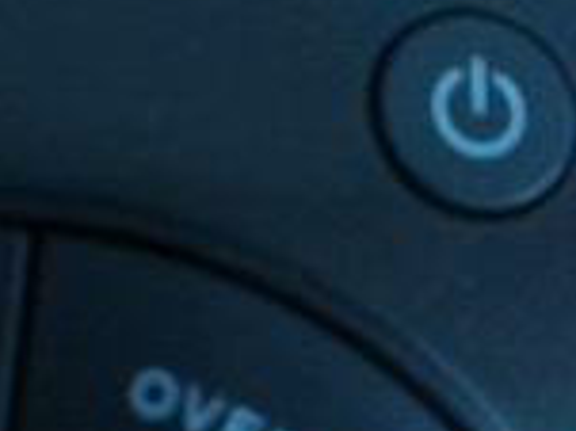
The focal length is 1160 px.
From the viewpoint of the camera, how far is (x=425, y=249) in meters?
0.063

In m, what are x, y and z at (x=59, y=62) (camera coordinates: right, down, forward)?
(-0.012, -0.008, 0.062)

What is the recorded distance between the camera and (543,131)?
0.219 ft

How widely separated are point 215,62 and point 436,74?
0.042 ft

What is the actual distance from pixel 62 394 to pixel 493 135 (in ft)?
0.090

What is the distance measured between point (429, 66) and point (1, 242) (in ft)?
0.084

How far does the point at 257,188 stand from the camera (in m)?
0.062

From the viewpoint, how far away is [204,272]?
6.0cm

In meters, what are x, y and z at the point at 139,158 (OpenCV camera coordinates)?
(-0.008, -0.003, 0.061)

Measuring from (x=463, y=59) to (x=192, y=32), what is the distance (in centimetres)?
1.6

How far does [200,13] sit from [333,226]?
0.014m

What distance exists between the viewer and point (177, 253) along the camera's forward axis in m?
0.060

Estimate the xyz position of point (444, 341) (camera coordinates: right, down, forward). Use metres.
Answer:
(0.008, 0.007, 0.062)

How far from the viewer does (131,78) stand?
2.45 inches

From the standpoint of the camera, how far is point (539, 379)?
0.207 ft

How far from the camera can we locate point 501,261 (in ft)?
0.211

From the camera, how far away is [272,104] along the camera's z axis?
64mm
